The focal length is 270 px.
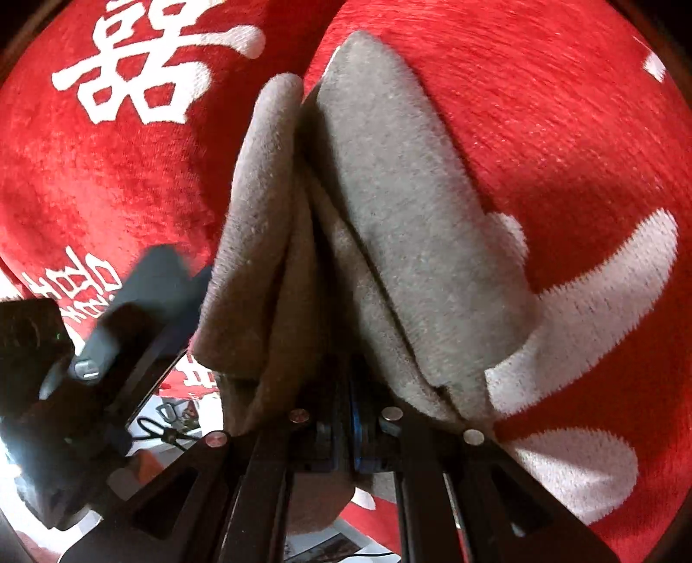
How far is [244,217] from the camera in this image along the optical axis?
8.6 centimetres

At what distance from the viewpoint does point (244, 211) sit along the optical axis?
86mm

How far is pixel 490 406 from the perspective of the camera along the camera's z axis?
0.083 metres

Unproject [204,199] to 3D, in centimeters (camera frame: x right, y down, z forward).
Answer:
(-16.6, -11.5, 28.0)

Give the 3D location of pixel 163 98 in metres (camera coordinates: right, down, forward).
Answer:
(-0.166, -0.183, 0.156)

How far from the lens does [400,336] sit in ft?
0.328

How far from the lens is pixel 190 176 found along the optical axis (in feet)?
0.805

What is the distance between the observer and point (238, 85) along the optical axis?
182 mm

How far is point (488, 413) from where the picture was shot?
0.270 feet

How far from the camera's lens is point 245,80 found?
181 millimetres

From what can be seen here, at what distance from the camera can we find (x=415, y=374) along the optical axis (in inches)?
3.79
